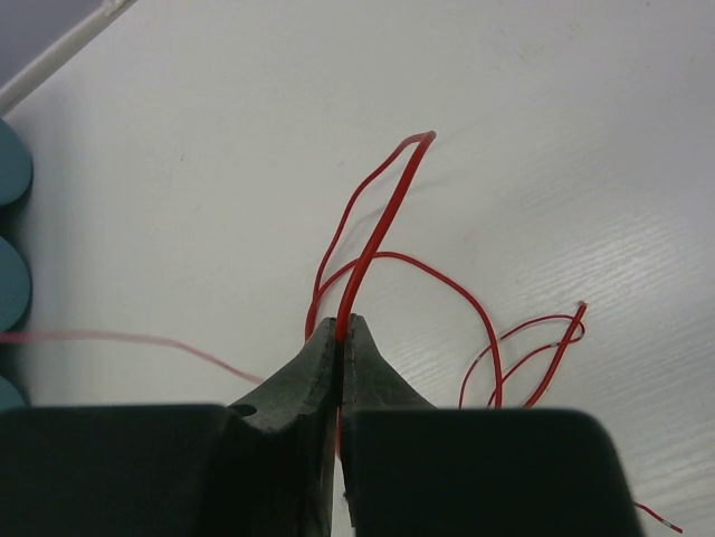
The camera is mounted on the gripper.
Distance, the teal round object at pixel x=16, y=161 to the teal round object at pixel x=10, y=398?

About 21.6 centimetres

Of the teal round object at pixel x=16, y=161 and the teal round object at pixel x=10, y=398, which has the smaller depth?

The teal round object at pixel x=10, y=398

